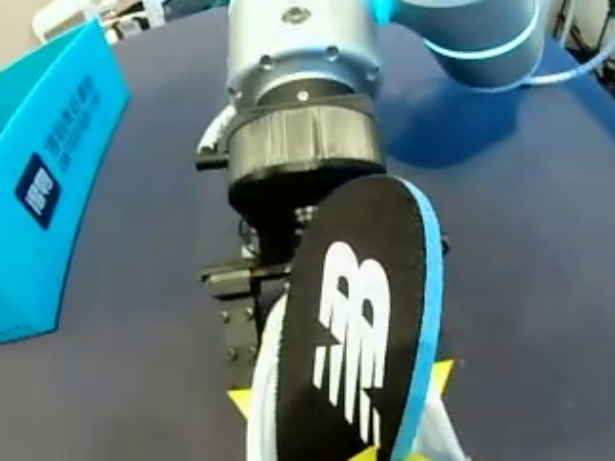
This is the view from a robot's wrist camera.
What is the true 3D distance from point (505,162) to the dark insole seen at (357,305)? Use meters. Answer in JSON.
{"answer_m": 0.296}
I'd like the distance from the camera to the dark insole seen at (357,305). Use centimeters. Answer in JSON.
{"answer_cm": 11.4}
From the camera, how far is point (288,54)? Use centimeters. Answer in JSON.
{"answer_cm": 20.3}
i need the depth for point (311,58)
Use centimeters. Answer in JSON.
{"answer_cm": 20.6}
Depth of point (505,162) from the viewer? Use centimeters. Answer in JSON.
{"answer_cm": 34.1}
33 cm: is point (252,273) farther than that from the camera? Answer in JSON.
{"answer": false}
